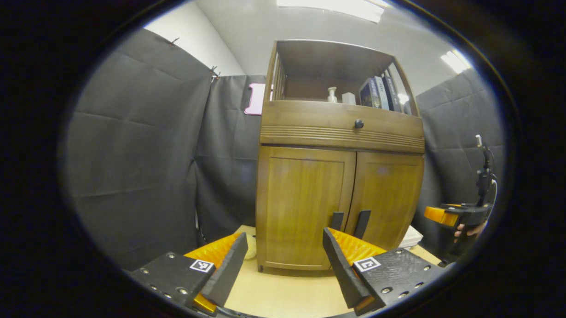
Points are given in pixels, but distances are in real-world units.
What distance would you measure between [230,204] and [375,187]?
0.919 m

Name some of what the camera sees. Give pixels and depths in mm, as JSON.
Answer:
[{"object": "shoe cabinet", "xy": [341, 129], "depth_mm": 362}]

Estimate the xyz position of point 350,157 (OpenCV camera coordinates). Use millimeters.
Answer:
(181, -4, 366)

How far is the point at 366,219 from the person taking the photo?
0.344 metres

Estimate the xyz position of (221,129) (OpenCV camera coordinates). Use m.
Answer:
(-0.450, -0.248, 0.994)

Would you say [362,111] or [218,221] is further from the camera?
[218,221]

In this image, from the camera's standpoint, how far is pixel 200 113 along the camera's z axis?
3.148 ft

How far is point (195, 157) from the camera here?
0.981 m

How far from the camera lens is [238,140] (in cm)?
98.2

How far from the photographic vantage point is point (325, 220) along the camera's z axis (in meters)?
0.373

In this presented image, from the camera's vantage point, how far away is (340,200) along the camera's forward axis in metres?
0.367

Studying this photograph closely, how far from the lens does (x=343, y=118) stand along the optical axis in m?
0.363

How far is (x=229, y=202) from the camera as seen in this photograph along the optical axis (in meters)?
0.957

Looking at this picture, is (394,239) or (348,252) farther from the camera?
(394,239)

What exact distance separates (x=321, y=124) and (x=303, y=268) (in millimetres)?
544

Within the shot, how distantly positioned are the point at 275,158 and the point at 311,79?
61.0cm

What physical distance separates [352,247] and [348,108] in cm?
38.7

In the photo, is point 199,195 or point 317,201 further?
point 199,195
